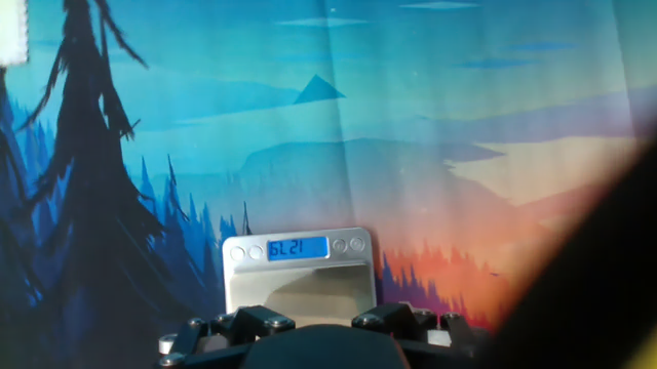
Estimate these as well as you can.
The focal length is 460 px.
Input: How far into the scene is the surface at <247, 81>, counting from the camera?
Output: 34.3 centimetres.
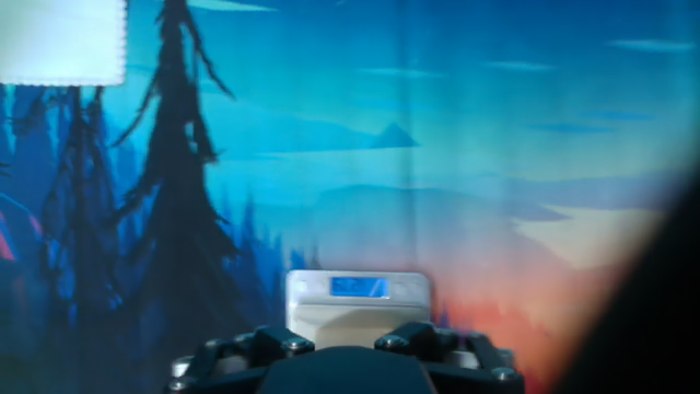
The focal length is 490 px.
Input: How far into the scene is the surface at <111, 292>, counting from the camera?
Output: 38.9 centimetres.
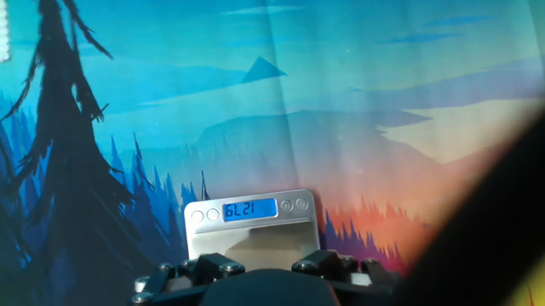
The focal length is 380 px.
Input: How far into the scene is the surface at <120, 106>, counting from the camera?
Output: 32.4 centimetres.
